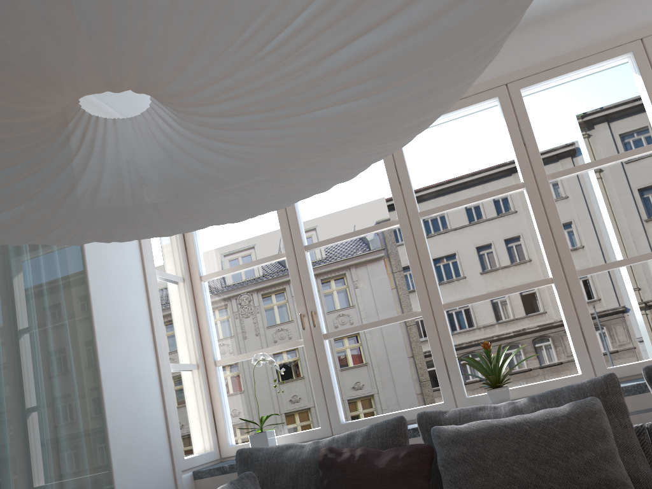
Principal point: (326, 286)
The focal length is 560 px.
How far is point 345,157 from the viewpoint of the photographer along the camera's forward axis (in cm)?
112

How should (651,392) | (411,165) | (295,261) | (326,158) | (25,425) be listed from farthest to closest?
(411,165) → (295,261) → (651,392) → (25,425) → (326,158)

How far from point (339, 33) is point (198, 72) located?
0.62ft

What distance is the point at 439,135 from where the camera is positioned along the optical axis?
27620 mm

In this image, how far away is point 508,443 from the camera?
6.86 feet

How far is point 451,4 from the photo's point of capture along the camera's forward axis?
0.77m

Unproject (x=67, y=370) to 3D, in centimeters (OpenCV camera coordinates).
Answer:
(-104, 34, 228)

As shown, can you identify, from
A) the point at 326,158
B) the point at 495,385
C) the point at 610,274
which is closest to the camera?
the point at 326,158

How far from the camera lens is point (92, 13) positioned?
60cm

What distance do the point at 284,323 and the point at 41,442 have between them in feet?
202

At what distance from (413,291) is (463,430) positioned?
2297 inches

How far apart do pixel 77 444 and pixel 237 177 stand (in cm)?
164

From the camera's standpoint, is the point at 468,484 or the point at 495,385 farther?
the point at 495,385

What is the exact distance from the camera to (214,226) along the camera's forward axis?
31371mm

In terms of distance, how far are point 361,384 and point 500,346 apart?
191ft

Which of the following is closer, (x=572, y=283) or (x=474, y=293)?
(x=572, y=283)

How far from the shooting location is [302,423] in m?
61.3

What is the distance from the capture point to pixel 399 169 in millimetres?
3184

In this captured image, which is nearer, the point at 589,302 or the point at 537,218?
the point at 537,218

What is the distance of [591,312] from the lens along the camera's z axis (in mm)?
51295

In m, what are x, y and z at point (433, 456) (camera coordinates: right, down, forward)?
(0.44, 0.69, 2.31)

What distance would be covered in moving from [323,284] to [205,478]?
59.6 metres

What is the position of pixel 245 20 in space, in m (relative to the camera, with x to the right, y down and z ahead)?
(-0.09, -0.31, 0.66)
